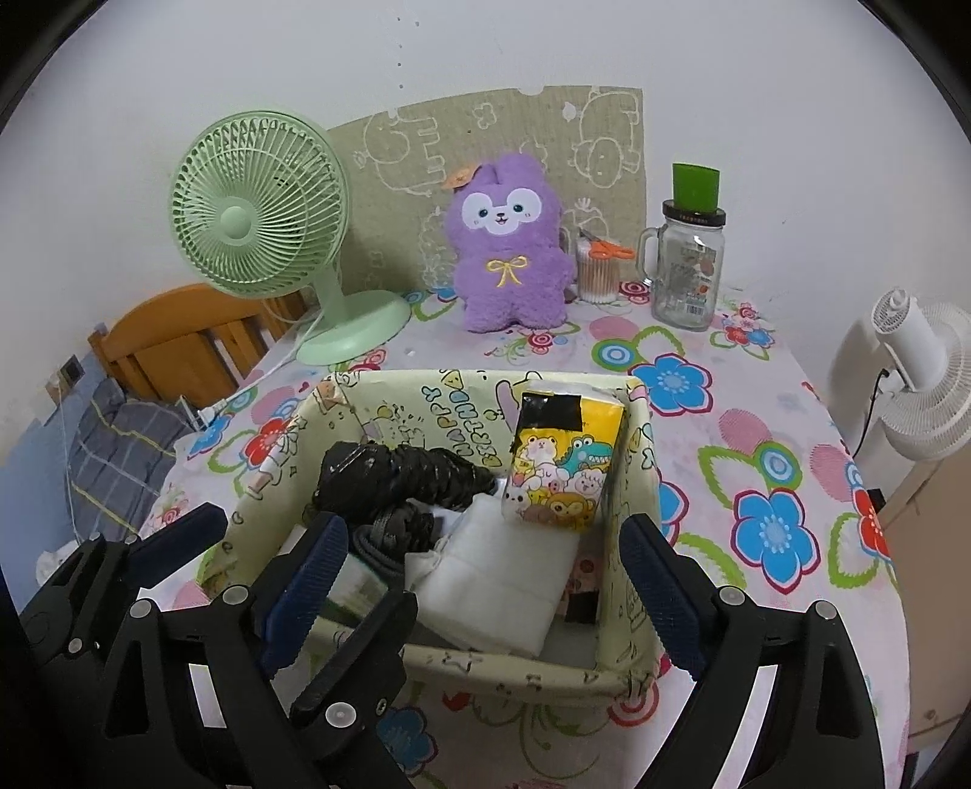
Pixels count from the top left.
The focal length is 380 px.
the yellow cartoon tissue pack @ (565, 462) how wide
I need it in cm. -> approximately 5.2 centimetres
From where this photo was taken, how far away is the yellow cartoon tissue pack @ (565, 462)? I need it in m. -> approximately 0.184 metres
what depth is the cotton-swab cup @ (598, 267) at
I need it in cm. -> approximately 41.4 centimetres
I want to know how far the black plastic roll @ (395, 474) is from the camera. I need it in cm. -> approximately 18.9 centimetres
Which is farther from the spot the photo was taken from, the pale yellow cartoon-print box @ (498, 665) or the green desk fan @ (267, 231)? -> the green desk fan
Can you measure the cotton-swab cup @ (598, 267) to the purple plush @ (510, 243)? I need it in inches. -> approximately 4.6 inches
